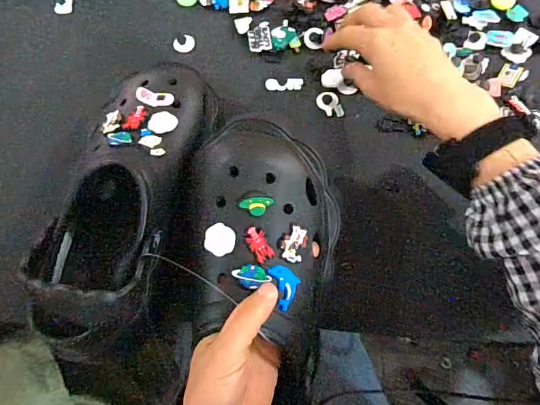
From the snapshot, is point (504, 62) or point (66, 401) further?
point (66, 401)

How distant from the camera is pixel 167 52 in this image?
463 mm

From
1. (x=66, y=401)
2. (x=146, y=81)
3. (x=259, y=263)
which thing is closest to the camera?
(x=259, y=263)

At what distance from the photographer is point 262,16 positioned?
472mm

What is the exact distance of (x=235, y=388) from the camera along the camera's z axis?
247 millimetres

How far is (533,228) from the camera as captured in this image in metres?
0.272

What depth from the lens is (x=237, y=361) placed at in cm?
25.1

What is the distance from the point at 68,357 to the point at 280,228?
520 millimetres

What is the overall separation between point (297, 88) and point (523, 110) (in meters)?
0.235

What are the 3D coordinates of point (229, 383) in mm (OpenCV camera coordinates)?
(-26, 114, 245)

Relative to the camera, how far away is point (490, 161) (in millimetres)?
293

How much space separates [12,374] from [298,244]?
59.9cm

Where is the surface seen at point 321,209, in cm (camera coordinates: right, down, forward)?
(4.0, 0.5, 31.0)

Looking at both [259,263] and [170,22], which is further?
[170,22]

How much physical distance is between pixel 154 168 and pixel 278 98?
19.3 cm

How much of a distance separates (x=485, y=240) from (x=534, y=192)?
4.6 cm

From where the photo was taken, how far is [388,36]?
0.339m

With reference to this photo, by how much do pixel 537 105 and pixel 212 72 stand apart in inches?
13.76

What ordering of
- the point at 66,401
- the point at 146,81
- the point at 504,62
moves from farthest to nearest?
the point at 66,401, the point at 504,62, the point at 146,81

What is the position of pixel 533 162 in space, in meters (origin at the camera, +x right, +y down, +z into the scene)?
(0.187, -0.028, 0.286)

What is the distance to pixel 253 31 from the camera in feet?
1.505

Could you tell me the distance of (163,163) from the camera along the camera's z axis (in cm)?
31.0

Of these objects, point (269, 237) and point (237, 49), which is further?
point (237, 49)
